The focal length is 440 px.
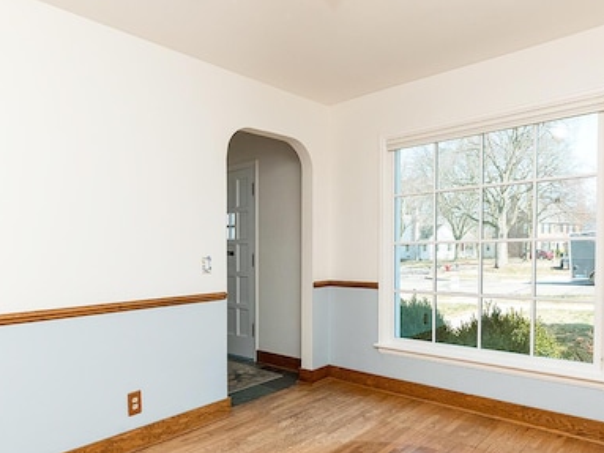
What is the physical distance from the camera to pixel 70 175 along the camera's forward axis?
2539 millimetres

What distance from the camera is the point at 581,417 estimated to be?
2.50 metres

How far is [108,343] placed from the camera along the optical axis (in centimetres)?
260

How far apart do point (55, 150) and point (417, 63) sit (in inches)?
92.3

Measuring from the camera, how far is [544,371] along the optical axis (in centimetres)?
266

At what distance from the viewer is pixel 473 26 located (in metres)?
2.61

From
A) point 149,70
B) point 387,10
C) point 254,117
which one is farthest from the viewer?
point 254,117

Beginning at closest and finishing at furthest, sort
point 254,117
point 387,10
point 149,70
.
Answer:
point 387,10
point 149,70
point 254,117

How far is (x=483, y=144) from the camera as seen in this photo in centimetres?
313

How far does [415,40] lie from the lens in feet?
9.18

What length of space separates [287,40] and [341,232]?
1.71 meters

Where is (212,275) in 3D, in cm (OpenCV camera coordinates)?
(-63, 36, 318)

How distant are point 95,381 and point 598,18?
3527mm

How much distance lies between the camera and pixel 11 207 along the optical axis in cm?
233

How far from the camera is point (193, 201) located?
10.1 ft

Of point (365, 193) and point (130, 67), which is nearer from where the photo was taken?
point (130, 67)

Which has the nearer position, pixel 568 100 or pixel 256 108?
pixel 568 100

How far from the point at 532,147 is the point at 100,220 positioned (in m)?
2.75

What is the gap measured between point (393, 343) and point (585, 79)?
2.29 meters

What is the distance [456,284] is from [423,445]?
1230 millimetres

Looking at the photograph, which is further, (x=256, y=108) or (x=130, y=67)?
(x=256, y=108)

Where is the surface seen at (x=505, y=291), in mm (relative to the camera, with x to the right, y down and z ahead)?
(1443, 461, 2967)

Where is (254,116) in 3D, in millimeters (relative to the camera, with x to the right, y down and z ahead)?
(-346, -834, 3506)
